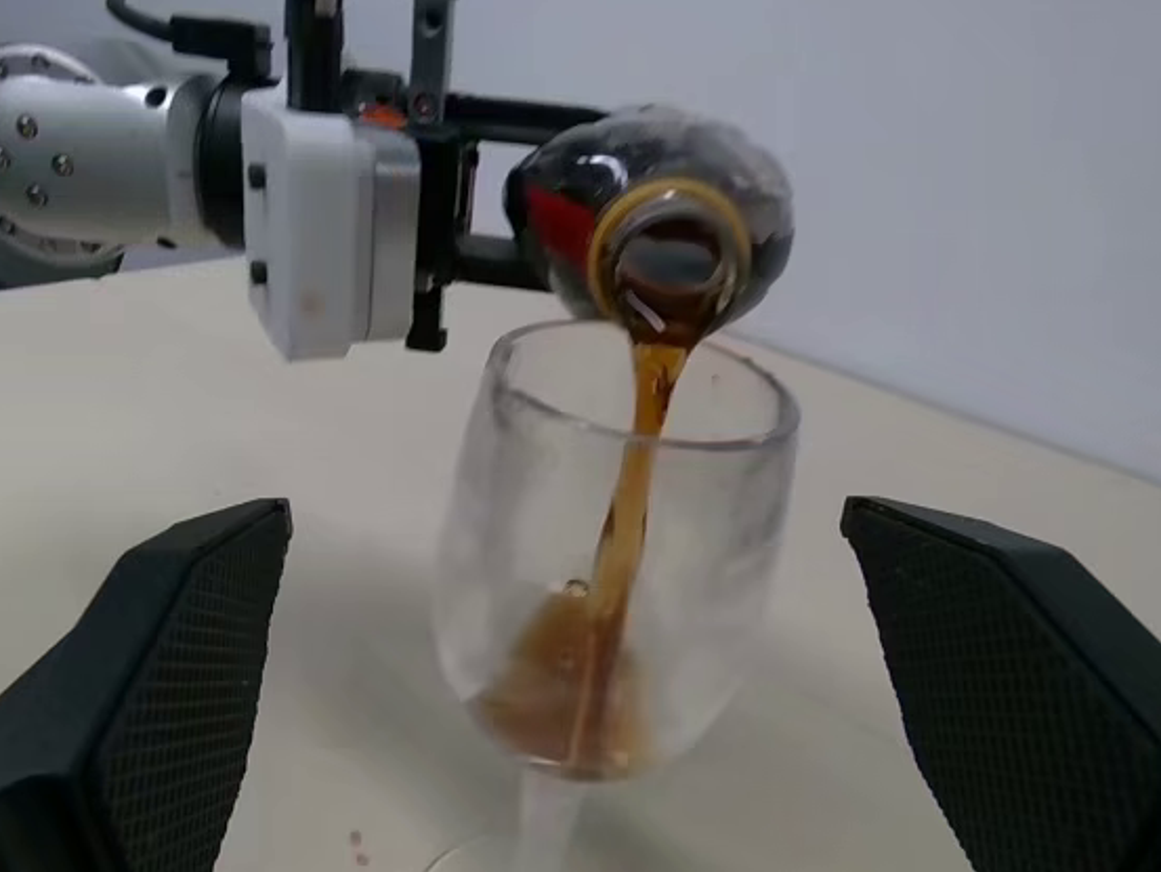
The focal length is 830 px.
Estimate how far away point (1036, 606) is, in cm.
7.0
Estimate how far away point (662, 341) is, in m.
0.160
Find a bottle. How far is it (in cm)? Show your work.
Pixel: (649, 215)
Edge pixels: (558, 293), (755, 145)
Size in pixels = √((755 - 558)² + (293 - 145)²) = 246 px
True size ≈ 4.7 cm
Distance from the camera = focal length · true size / size in pixels = 830 · 4.7 / 246 = 15.9 cm
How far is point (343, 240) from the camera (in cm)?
17.7
